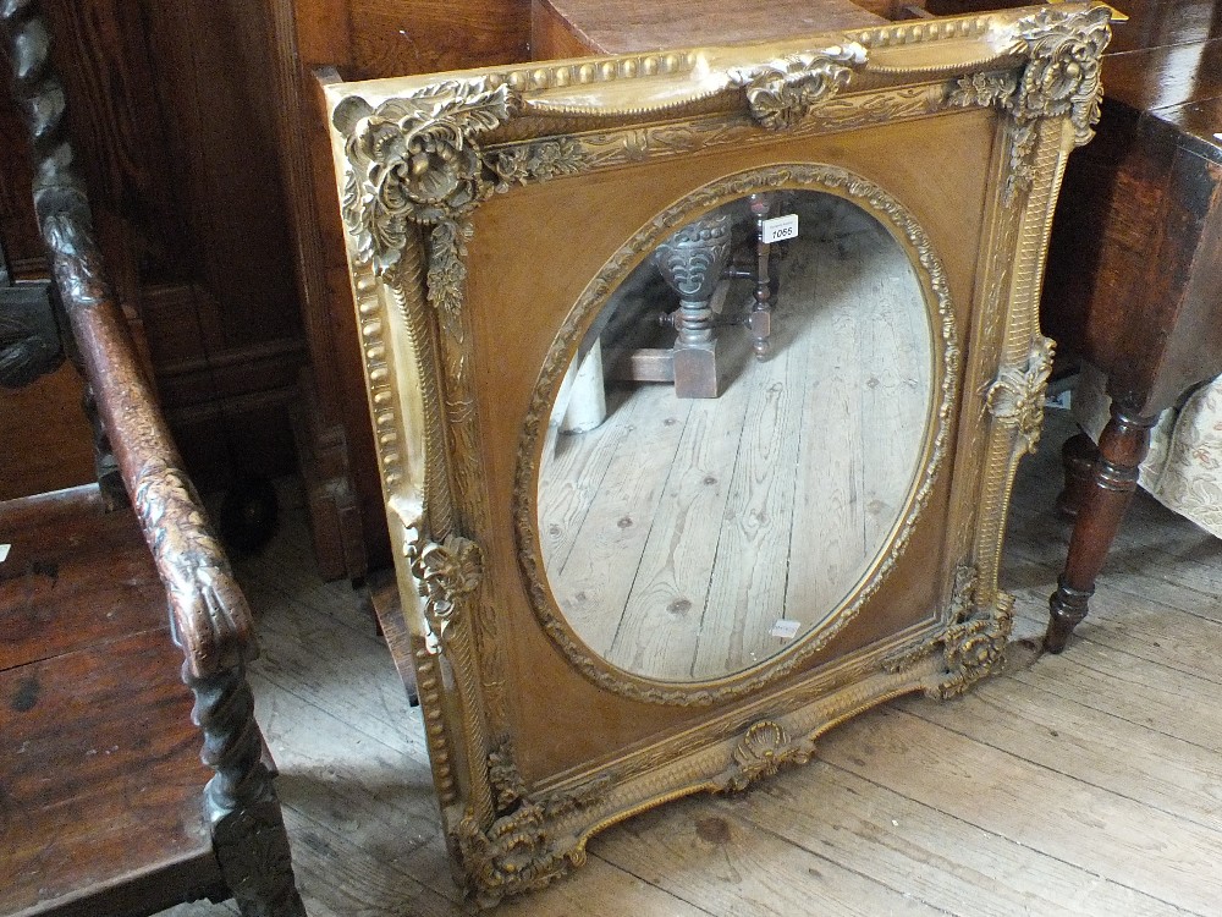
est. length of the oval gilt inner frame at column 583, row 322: 0.55 meters
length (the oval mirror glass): 0.52 meters
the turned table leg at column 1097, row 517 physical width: 0.07 meters
